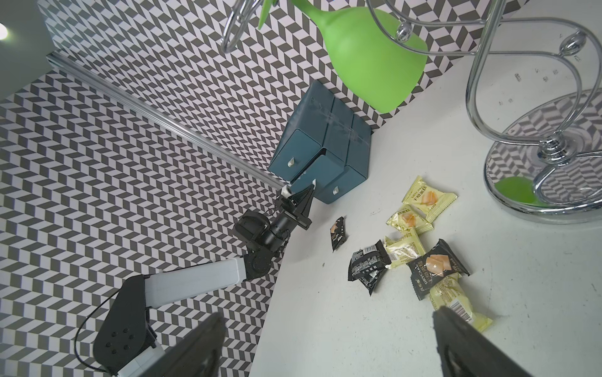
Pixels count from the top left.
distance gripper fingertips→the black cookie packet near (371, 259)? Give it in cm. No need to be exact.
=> 29 cm
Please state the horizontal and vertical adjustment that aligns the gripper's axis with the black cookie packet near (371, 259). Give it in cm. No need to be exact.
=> 9 cm to the right and 16 cm down
